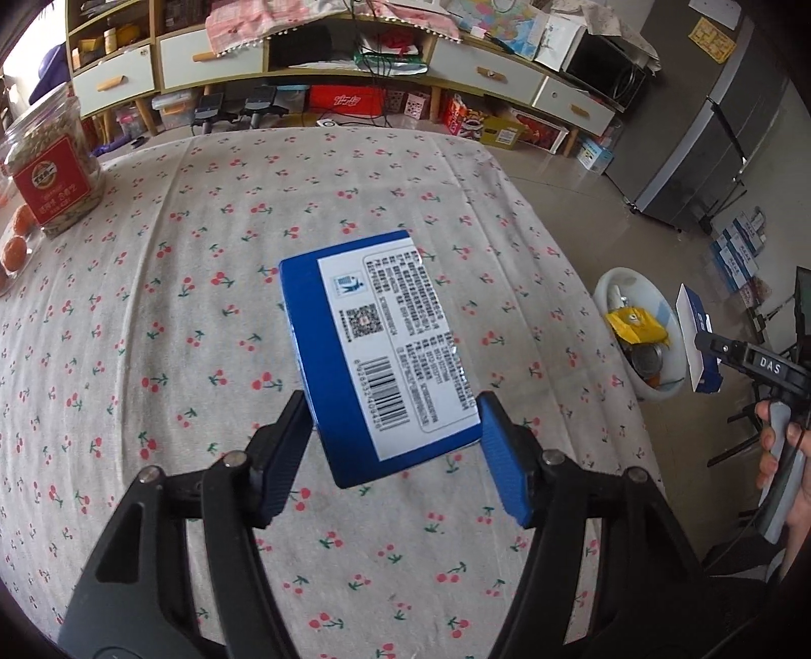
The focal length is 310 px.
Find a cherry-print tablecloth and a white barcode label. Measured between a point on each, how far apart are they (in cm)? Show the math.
Cherry-print tablecloth: at (178, 315), depth ≈ 17.9 cm
White barcode label: at (375, 345), depth ≈ 10.7 cm
Offset across the image ≈ 14.3 cm
Depth offset = 17.9 − 10.7 = 7.2 cm
Straight-line distance = √(offset across the image² + depth offset²) = √(14.3² + 7.2²) = 16.0 cm
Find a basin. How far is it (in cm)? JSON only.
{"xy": [609, 284], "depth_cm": 33.5}
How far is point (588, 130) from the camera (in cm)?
107.3
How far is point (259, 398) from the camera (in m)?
0.169
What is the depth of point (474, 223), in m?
0.281
